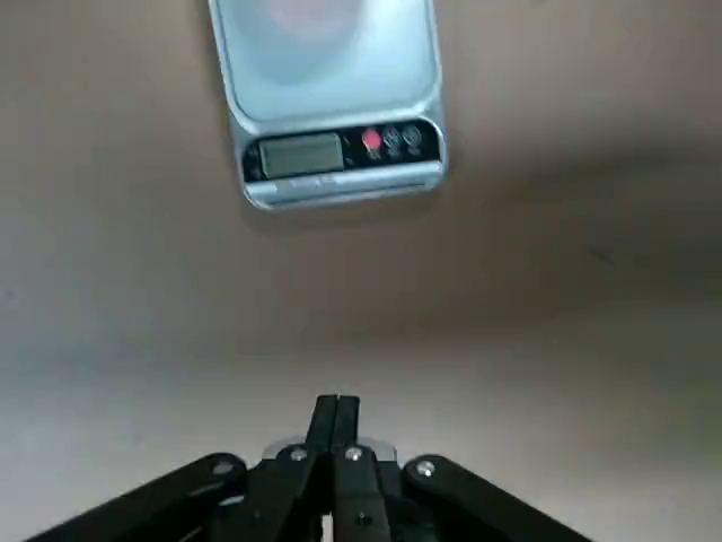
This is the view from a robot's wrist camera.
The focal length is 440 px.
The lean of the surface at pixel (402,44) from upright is 88 deg.
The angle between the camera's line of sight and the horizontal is 82 deg.
